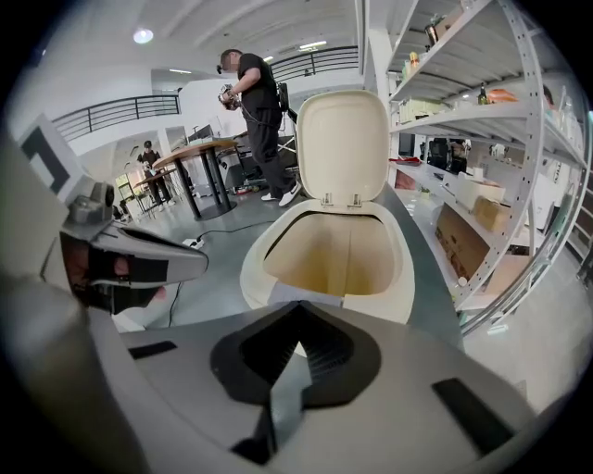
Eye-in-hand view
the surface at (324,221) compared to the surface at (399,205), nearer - the surface at (324,221)
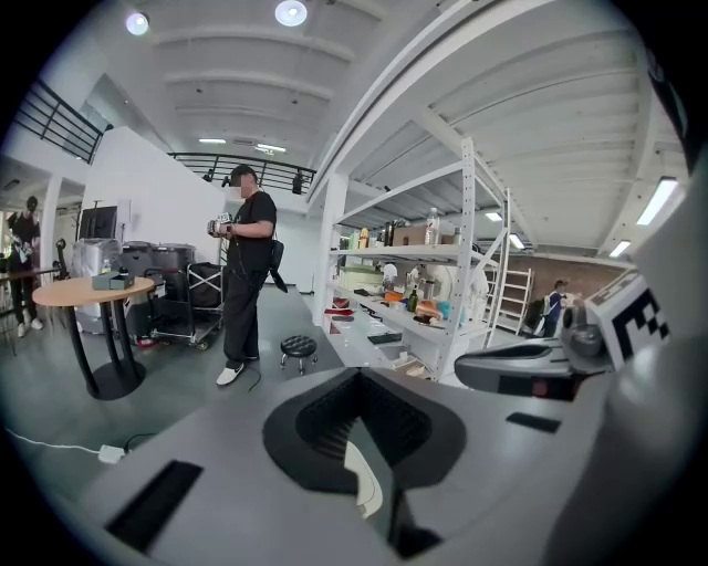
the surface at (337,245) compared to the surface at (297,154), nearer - the surface at (337,245)
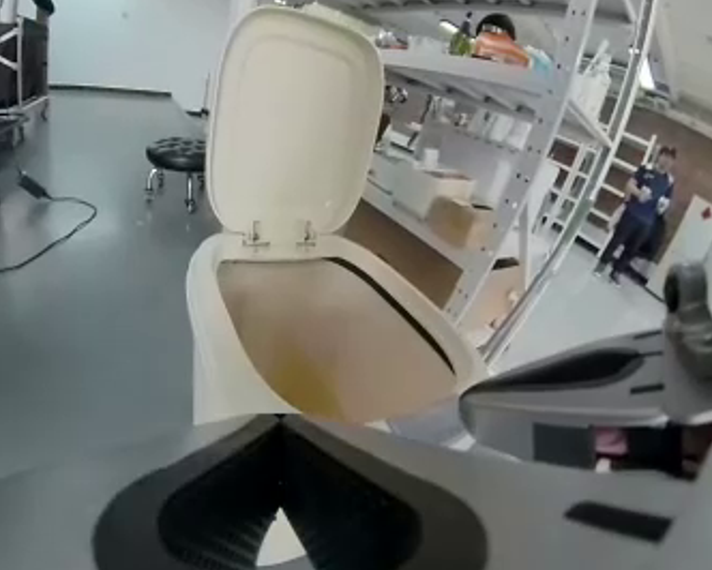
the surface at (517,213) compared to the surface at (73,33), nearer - the surface at (517,213)
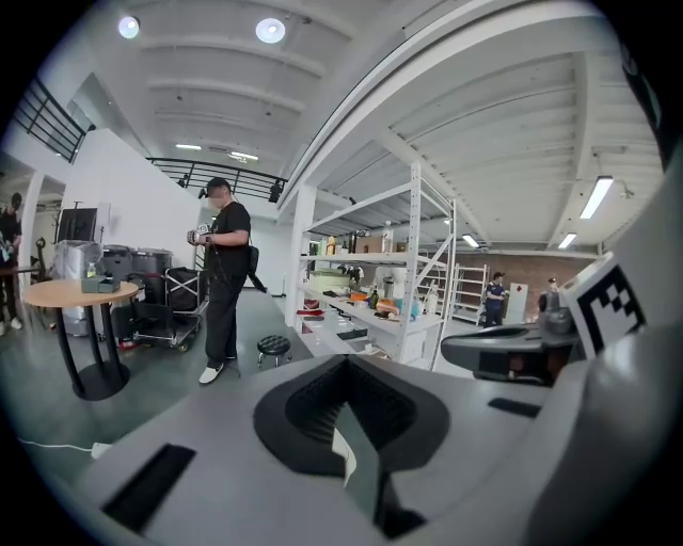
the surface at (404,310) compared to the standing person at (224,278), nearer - the surface at (404,310)
